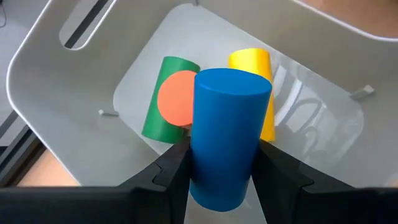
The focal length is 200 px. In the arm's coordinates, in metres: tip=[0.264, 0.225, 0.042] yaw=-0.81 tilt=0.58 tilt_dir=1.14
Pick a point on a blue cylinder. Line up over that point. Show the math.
Blue cylinder: at (231, 118)
Where the gripper would land: (219, 149)
Gap right in the picture ≈ 0.010 m
Gap up in the picture ≈ 0.011 m
Picture right, in the arm's axes = (cos(yaw), sin(yaw)) = (cos(-0.81), sin(-0.81)) = (0.689, -0.724)
Picture up, in the arm's axes = (-sin(yaw), cos(yaw)) = (0.724, 0.689)
Move = gap right × picture right + gap up × picture up = 0.010 × (0.689, -0.724) + 0.011 × (0.724, 0.689) = (0.015, 0.000) m
Target = tip + move = (0.264, 0.225) + (0.015, 0.000) = (0.279, 0.225) m
Distance to move = √(0.015² + 0.000²) = 0.015 m
Lined up before the move (within 0.02 m)? 0.015 < 0.02, so yes
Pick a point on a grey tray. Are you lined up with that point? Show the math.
Grey tray: at (56, 81)
Where the gripper would land: (219, 149)
Gap right in the picture ≈ -0.116 m
Gap up in the picture ≈ 0.049 m
Picture right, in the arm's axes = (cos(yaw), sin(yaw)) = (cos(-0.81), sin(-0.81)) = (0.689, -0.724)
Picture up, in the arm's axes = (-sin(yaw), cos(yaw)) = (0.724, 0.689)
Move = gap right × picture right + gap up × picture up = -0.116 × (0.689, -0.724) + 0.049 × (0.724, 0.689) = (-0.044, 0.118) m
Target = tip + move = (0.264, 0.225) + (-0.044, 0.118) = (0.220, 0.343) m
Distance to move = √((-0.044)² + 0.118²) = 0.126 m
Lined up (within 0.02 m)? 0.126 ≥ 0.02, so no
